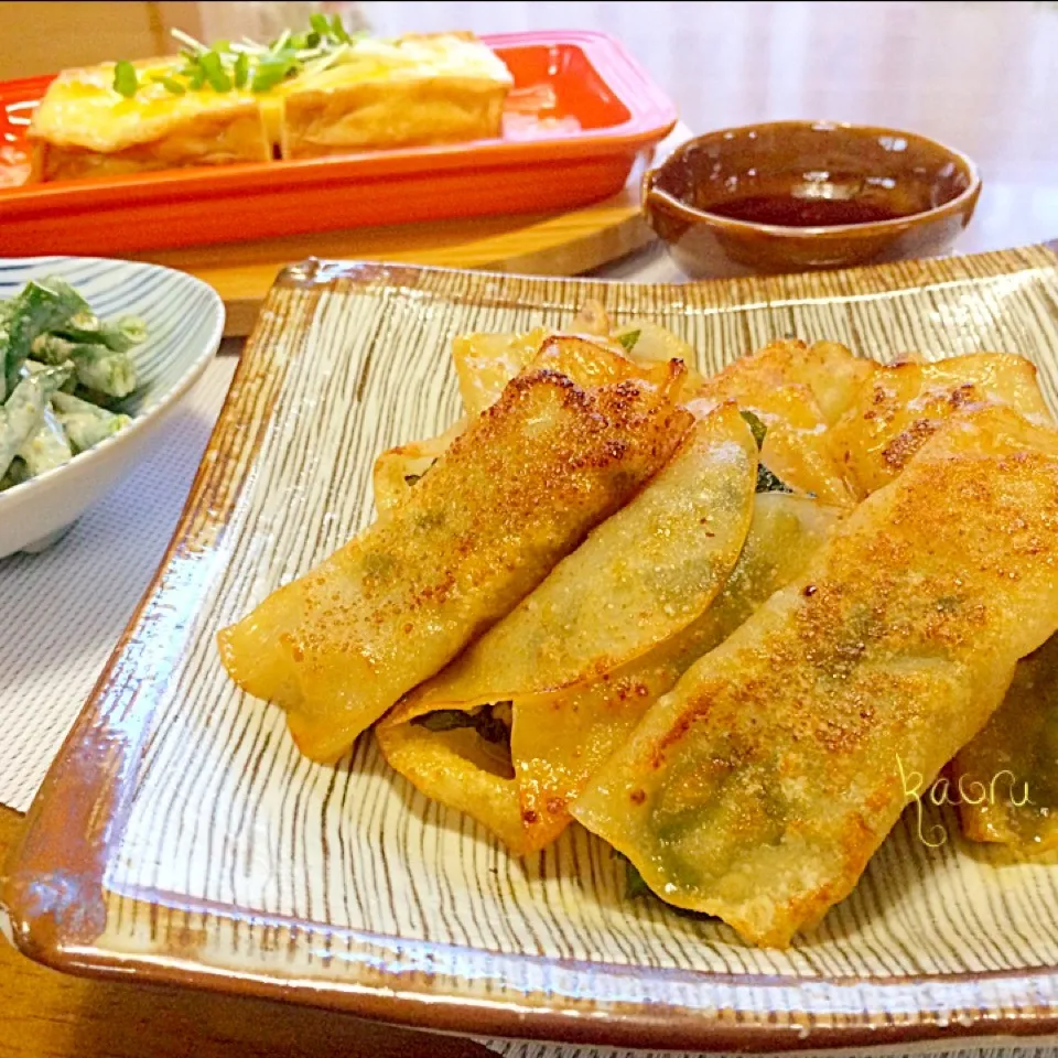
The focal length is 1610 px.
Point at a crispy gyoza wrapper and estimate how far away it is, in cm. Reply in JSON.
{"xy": [453, 549], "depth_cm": 28.0}
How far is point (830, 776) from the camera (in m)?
0.251
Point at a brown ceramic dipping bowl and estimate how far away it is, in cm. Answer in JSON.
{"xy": [808, 197], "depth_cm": 42.9}
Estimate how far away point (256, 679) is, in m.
0.280
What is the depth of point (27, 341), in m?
0.343
